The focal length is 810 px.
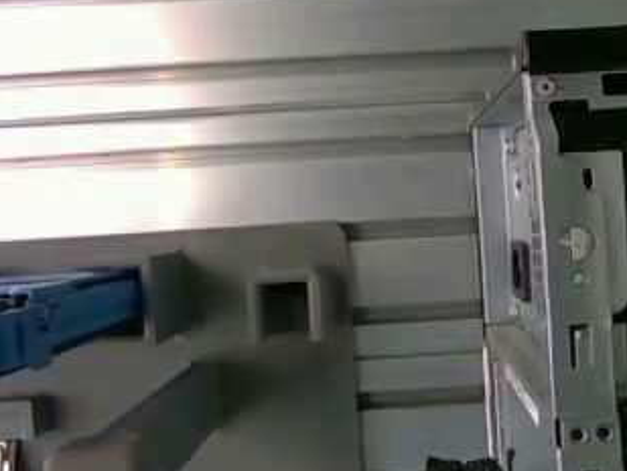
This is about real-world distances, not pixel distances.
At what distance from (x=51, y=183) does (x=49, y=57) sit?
0.197ft

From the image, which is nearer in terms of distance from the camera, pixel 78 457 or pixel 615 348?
pixel 615 348

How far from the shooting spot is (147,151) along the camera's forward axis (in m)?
0.391

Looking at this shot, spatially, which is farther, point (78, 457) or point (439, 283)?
point (439, 283)

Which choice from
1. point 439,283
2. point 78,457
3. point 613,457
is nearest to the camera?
point 613,457

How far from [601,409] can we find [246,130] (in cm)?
23.1

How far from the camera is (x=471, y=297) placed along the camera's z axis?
376 mm

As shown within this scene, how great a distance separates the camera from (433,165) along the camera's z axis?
37.6 cm

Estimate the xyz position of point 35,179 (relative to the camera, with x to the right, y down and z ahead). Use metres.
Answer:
(-0.130, -0.027, 0.397)

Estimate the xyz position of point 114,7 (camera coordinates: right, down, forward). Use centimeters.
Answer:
(-9.4, -10.9, 39.0)

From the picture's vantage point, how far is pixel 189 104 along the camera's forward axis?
1.272 ft

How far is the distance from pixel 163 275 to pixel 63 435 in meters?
0.094

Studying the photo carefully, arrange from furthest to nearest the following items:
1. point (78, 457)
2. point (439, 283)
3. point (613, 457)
1. point (439, 283)
2. point (78, 457)
3. point (613, 457)

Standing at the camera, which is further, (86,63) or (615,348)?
(86,63)

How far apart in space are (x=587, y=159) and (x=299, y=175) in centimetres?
19.7

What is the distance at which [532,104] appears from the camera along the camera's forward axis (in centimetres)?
20.7

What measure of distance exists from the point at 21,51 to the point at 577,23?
0.872 feet

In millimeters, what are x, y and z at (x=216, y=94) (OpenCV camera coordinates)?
(-45, -67, 386)

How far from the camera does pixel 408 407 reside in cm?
38.1

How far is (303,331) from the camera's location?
0.368 meters

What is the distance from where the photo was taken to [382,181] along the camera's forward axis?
0.379 meters

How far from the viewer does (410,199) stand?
37.8cm

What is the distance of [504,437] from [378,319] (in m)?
0.088
